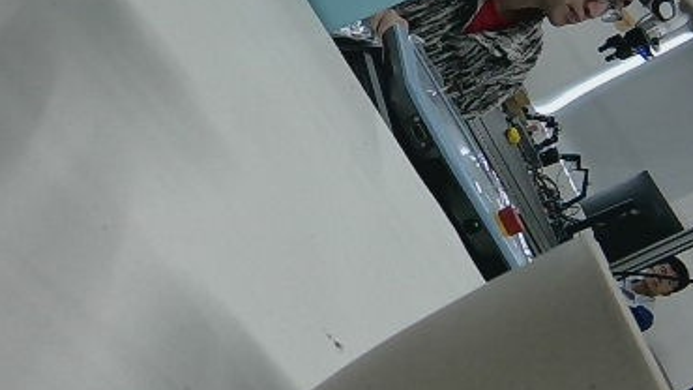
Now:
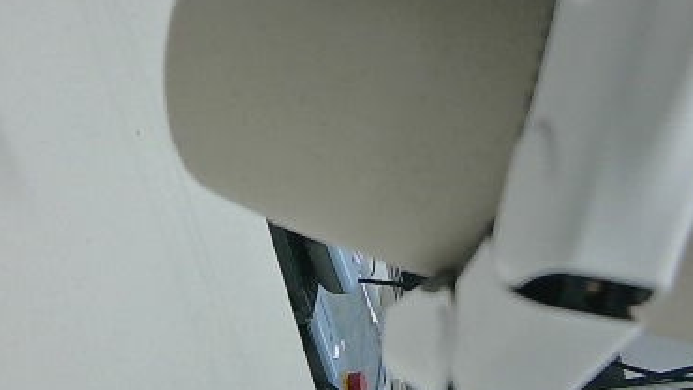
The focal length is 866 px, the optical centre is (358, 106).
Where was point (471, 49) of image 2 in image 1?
out of view
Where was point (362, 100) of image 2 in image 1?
out of view
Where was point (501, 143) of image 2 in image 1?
out of view
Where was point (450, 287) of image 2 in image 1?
on the gripper
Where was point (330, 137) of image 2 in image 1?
out of view
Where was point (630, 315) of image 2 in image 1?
on the gripper
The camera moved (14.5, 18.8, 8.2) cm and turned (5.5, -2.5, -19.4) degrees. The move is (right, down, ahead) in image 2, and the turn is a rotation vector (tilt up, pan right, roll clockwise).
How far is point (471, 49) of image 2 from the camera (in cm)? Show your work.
In image 1: out of view, so can't triangulate
Estimated depth ≈ 10.6 cm
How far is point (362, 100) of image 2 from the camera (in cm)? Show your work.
In image 1: out of view, so can't triangulate
Estimated depth ≈ 11.3 cm
